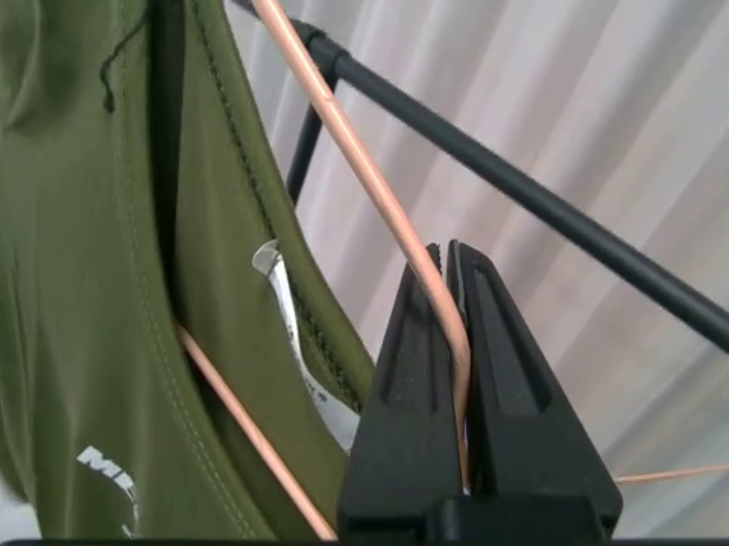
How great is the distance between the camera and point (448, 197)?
1231 mm

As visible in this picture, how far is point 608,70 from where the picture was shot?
34.89 inches

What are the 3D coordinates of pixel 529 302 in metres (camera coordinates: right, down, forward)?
(0.386, 0.068, 1.118)

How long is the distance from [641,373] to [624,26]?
679 mm

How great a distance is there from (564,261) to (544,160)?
0.23 meters

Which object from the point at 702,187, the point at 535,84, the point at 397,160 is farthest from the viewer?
the point at 397,160

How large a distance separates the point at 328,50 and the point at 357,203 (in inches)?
33.45

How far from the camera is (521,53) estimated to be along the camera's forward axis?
3.290 ft

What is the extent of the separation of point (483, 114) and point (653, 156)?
1.259 feet

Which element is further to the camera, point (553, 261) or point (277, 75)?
point (277, 75)

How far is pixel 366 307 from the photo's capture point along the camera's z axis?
4.963ft

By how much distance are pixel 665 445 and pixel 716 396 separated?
0.501 ft

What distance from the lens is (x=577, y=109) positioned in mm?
946

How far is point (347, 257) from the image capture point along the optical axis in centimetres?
142.6

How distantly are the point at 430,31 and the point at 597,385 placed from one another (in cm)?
89.8

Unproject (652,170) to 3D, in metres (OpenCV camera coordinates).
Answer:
(0.540, -0.193, 0.873)

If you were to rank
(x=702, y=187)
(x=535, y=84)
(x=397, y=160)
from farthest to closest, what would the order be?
(x=397, y=160) > (x=535, y=84) > (x=702, y=187)

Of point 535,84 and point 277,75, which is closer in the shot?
point 535,84

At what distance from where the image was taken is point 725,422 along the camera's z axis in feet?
2.83

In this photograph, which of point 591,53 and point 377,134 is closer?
point 591,53

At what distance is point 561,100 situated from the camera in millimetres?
967

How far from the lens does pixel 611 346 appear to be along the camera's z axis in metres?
1.00

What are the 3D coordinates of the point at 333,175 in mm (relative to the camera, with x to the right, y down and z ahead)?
(-86, -288, 1449)
